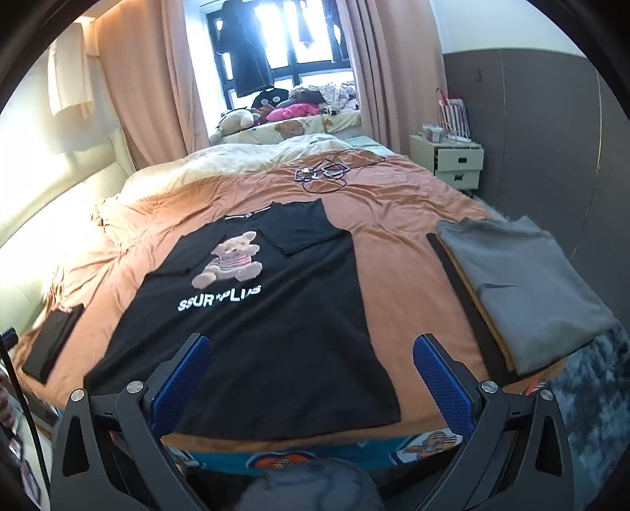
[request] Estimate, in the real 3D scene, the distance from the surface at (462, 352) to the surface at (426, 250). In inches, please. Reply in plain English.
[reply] Looks like 10.7 in.
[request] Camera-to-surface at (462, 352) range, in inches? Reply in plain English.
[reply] Around 11.1 in.
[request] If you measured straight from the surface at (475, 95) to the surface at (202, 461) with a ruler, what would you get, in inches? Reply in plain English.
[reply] I get 79.0 in.
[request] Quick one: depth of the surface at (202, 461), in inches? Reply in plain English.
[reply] Estimated at 10.4 in.
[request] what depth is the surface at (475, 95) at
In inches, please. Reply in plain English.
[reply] Approximately 40.4 in.
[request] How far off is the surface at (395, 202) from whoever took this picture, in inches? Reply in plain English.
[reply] 27.8 in from the camera.
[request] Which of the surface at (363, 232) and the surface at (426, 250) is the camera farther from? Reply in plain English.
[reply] The more distant is the surface at (363, 232).
